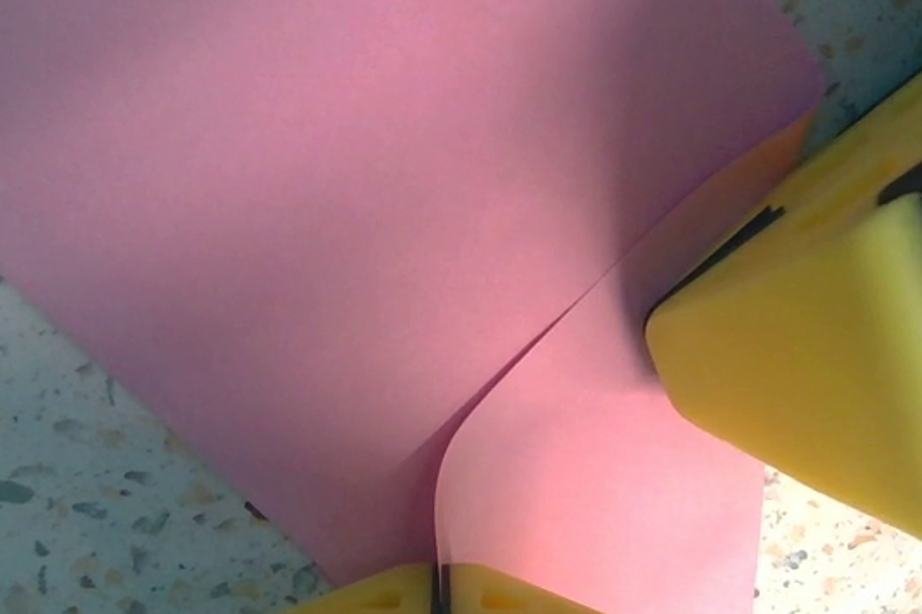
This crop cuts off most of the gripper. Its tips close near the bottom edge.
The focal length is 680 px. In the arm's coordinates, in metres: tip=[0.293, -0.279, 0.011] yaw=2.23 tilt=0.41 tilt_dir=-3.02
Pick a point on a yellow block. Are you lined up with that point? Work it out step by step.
Yellow block: pixel (810, 348)
Where the gripper would land: (440, 592)
Gap right in the picture ≈ 0.029 m
Gap up in the picture ≈ 0.038 m
Picture right, in the arm's axes = (cos(yaw), sin(yaw)) = (cos(2.23), sin(2.23)) = (-0.612, 0.790)
Picture up, in the arm's axes = (-sin(yaw), cos(yaw)) = (-0.790, -0.612)
Move = gap right * picture right + gap up * picture up = 0.029 * (-0.612, 0.790) + 0.038 * (-0.790, -0.612) = (-0.048, 0.000) m
Goal = tip + move = (0.293, -0.279) + (-0.048, 0.000) = (0.245, -0.279) m
Distance to move = sqrt((-0.048)^2 + 0.000^2) = 0.048 m
Lined up (within 0.02 m)? 0.048 >= 0.02, so no
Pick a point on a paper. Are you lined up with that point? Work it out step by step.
Paper: pixel (303, 177)
Where the gripper would land: (440, 592)
Gap right in the picture ≈ -0.019 m
Gap up in the picture ≈ 0.056 m
Picture right, in the arm's axes = (cos(yaw), sin(yaw)) = (cos(2.23), sin(2.23)) = (-0.612, 0.790)
Picture up, in the arm's axes = (-sin(yaw), cos(yaw)) = (-0.790, -0.612)
Move = gap right * picture right + gap up * picture up = -0.019 * (-0.612, 0.790) + 0.056 * (-0.790, -0.612) = (-0.033, -0.049) m
Goal = tip + move = (0.293, -0.279) + (-0.033, -0.049) = (0.260, -0.328) m
Distance to move = sqrt((-0.033)^2 + (-0.049)^2) = 0.059 m
Lined up (within 0.02 m)? 0.059 >= 0.02, so no
